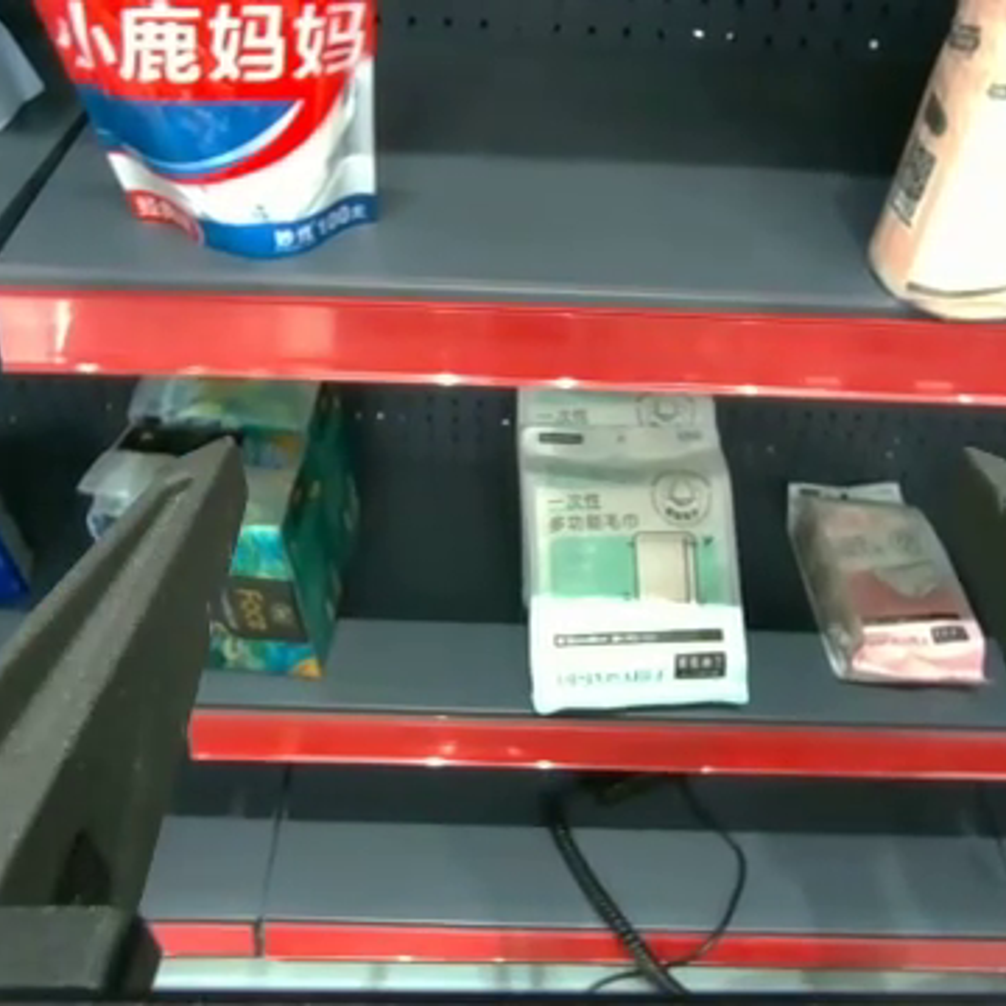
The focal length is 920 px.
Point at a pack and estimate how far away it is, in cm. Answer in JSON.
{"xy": [227, 85], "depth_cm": 39.1}
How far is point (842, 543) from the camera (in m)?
0.794
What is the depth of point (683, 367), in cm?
43.8
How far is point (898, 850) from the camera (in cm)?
102.4
